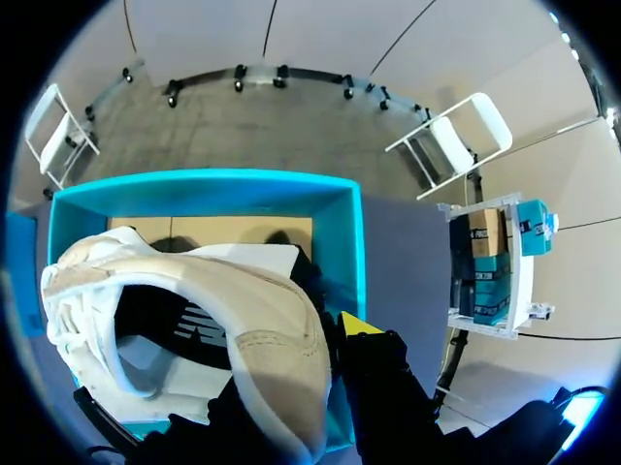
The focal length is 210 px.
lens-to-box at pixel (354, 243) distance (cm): 17.1
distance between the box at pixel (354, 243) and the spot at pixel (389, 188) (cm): 128.1
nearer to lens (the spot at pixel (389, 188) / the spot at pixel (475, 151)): spot at pixel (389, 188)
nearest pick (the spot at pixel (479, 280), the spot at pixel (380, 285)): spot at pixel (380, 285)
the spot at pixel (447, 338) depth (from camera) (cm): 141.6
